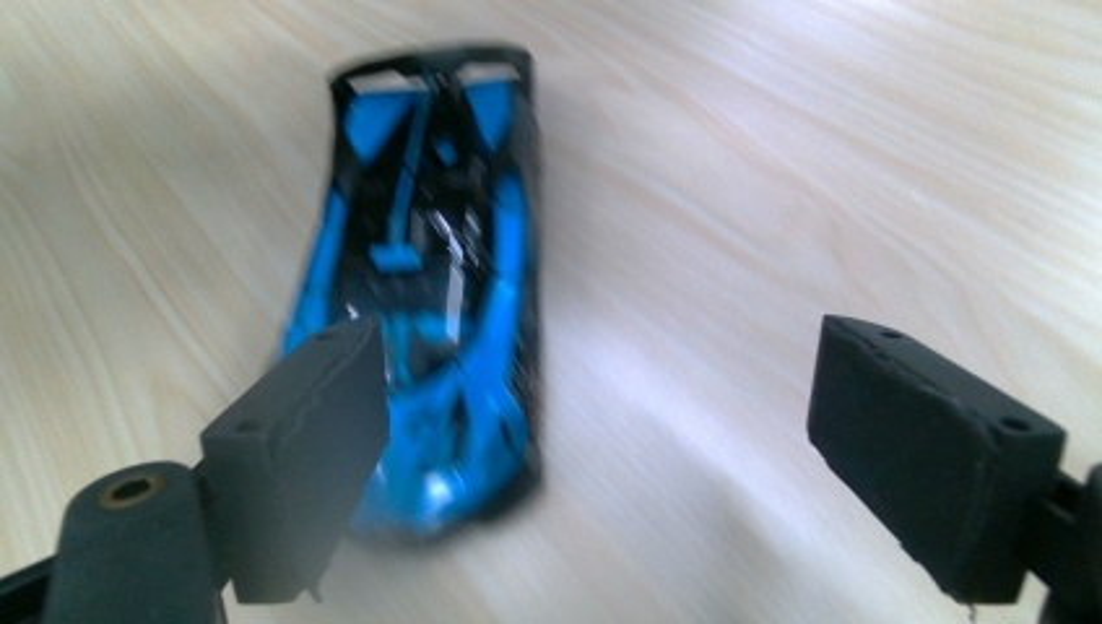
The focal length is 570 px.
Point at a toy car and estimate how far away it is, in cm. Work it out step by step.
Location: (427, 253)
Edge pixels: (302, 291), (536, 291)
Apparent span = 536 - 302 = 234 px
Real span ~ 6.2 cm
Depth = focal length * real span / apparent span = 570 * 6.2 / 234 = 15.1 cm
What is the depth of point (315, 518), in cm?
6.9
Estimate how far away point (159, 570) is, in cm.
4.8
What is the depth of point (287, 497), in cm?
6.3
